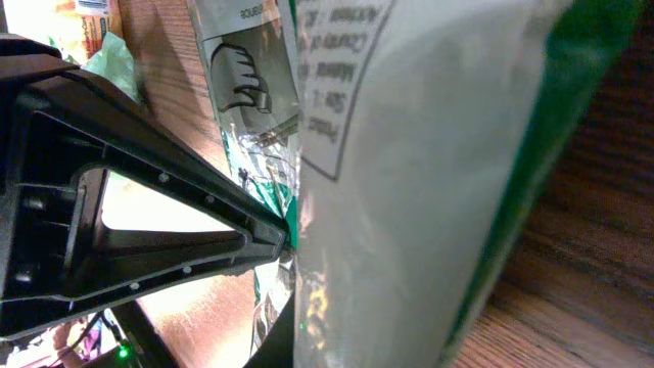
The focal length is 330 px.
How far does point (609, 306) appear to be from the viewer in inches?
2.43

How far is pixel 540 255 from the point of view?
68 millimetres

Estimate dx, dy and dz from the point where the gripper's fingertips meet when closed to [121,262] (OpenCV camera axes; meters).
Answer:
(-0.065, -0.010, 0.010)

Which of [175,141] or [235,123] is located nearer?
[175,141]

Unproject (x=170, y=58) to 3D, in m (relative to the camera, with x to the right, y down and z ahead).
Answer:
(-0.076, -0.061, 0.163)

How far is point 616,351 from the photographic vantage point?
0.063 m

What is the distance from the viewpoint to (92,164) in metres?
0.078

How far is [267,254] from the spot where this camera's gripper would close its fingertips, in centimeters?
3.4

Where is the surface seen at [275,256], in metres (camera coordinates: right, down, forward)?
(-0.018, 0.027, 0.121)

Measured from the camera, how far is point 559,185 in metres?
0.062

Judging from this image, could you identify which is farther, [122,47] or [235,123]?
[122,47]

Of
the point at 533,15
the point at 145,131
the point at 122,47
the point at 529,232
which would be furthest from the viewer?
the point at 122,47

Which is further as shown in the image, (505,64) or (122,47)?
(122,47)

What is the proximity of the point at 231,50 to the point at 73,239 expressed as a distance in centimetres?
8.0

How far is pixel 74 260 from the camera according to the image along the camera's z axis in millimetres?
92

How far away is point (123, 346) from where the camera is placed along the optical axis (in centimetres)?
41.8

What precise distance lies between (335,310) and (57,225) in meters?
0.074

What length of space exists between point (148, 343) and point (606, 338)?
470 mm

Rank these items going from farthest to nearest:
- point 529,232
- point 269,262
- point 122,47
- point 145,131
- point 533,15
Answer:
point 122,47 > point 269,262 > point 145,131 > point 529,232 > point 533,15

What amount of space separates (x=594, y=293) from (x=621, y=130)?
0.103 ft

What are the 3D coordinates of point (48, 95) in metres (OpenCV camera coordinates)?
(-0.061, -0.019, 0.072)

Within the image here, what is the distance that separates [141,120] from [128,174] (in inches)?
0.83

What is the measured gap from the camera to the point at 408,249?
0.186 ft

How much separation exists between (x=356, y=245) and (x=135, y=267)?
0.080 m

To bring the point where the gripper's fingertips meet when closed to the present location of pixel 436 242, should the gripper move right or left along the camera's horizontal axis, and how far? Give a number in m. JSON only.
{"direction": "right", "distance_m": 0.019}

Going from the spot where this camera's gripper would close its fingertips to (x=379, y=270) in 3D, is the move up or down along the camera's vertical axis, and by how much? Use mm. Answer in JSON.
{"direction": "up", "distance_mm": 19}

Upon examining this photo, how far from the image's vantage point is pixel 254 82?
11.8cm
